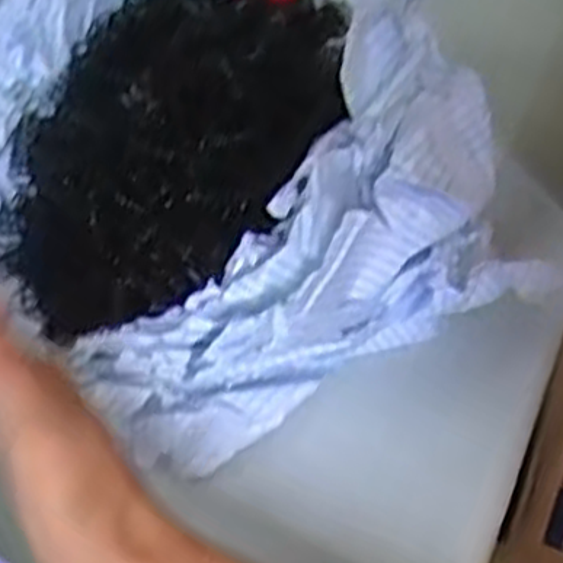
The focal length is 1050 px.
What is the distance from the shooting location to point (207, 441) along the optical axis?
1.604 feet

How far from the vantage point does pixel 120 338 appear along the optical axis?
0.483m

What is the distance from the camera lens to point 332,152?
0.486 metres

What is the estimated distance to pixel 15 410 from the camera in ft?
1.020

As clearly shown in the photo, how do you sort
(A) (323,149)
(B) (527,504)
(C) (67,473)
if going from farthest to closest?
(B) (527,504), (A) (323,149), (C) (67,473)

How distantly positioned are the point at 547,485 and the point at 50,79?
467mm

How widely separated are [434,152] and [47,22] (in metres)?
0.232

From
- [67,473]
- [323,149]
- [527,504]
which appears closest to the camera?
[67,473]

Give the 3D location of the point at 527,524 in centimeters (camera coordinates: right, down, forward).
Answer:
(18.8, 18.6, 82.0)

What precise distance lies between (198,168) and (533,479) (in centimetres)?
42.3

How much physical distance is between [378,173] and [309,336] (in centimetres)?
8.4

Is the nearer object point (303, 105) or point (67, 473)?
point (67, 473)

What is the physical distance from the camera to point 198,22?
50.0cm

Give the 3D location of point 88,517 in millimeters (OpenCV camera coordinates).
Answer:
(-58, 70, 313)

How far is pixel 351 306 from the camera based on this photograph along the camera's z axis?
1.599 ft

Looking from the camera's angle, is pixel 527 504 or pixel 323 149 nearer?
pixel 323 149

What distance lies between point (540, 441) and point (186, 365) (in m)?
0.374

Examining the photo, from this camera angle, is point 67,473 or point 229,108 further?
point 229,108

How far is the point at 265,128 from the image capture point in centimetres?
49.3

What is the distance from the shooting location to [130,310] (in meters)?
0.497

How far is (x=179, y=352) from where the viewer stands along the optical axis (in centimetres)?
47.0

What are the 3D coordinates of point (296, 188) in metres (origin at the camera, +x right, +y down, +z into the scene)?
(0.006, -0.043, 0.483)

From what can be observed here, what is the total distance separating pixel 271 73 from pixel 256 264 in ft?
0.302
